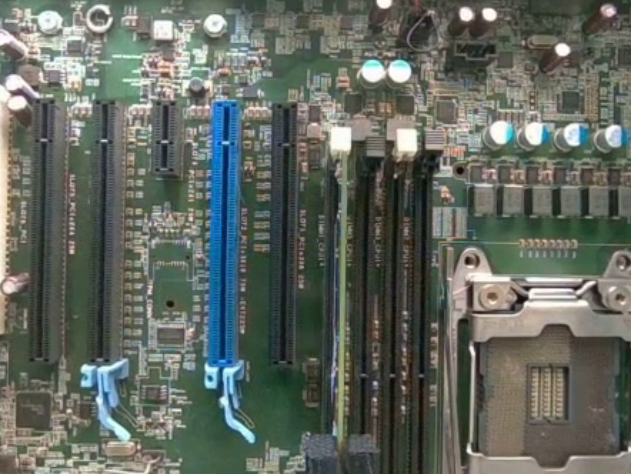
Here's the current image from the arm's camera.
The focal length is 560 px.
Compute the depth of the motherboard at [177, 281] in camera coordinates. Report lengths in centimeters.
20.1
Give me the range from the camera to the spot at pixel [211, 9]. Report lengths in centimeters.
20.4
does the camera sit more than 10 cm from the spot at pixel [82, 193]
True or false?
true
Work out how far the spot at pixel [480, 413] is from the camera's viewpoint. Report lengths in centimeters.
20.1
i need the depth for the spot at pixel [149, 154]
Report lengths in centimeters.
20.1
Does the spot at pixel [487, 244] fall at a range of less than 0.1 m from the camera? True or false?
false
